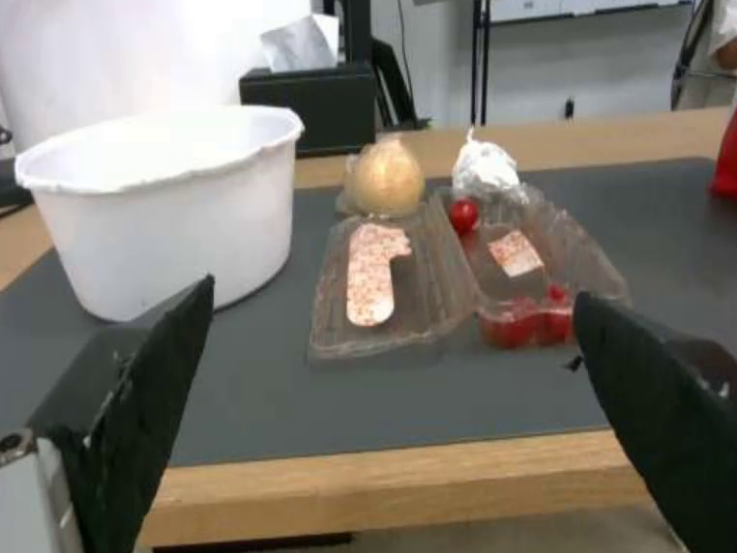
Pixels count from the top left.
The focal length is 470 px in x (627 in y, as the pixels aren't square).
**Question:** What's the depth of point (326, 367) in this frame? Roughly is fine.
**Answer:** 313 mm

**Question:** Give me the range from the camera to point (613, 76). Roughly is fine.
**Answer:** 2984 mm

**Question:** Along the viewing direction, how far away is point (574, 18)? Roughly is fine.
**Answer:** 2749 mm

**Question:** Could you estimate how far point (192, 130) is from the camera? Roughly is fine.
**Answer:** 504 mm

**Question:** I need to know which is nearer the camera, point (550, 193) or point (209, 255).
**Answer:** point (209, 255)

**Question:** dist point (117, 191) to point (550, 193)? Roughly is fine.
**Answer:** 442 mm

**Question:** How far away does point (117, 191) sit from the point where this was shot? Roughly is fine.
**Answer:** 310 mm

